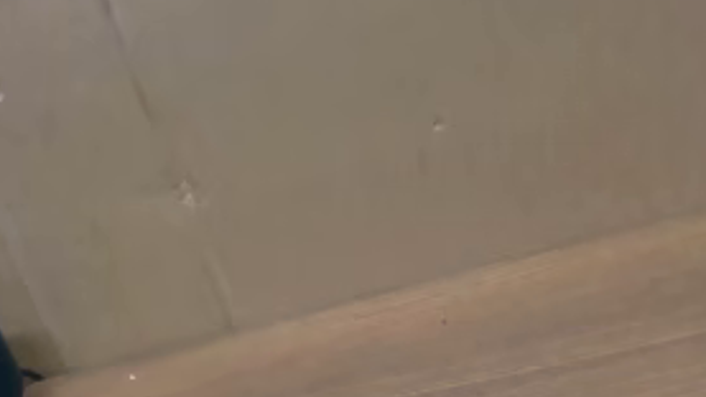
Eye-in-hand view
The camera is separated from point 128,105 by 24 in.
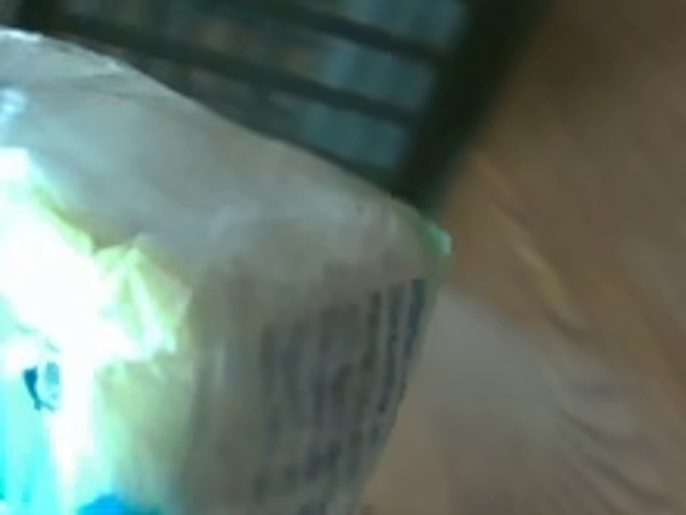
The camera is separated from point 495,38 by 23 in.
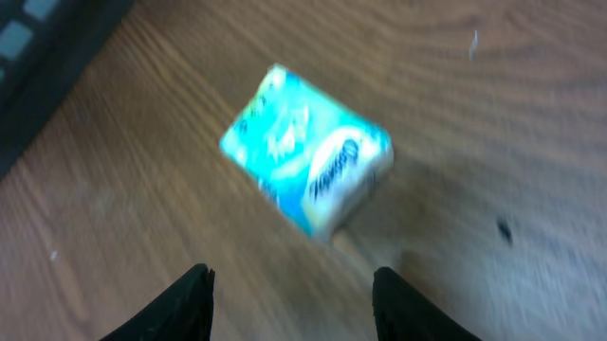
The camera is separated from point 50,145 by 10 in.
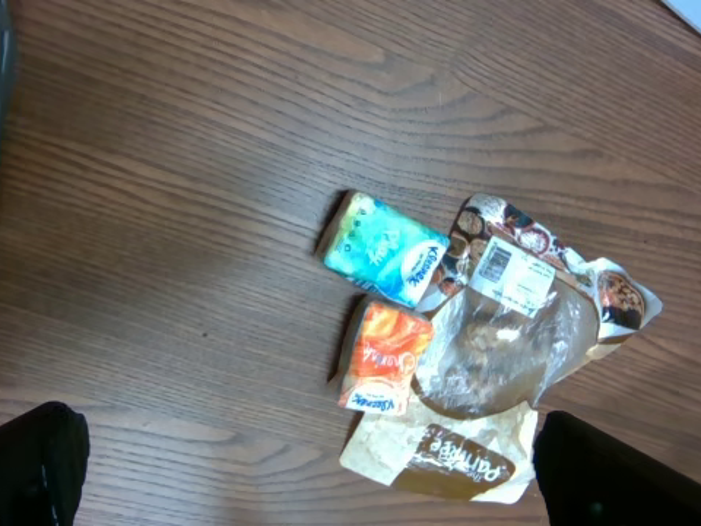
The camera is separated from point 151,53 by 11 in.
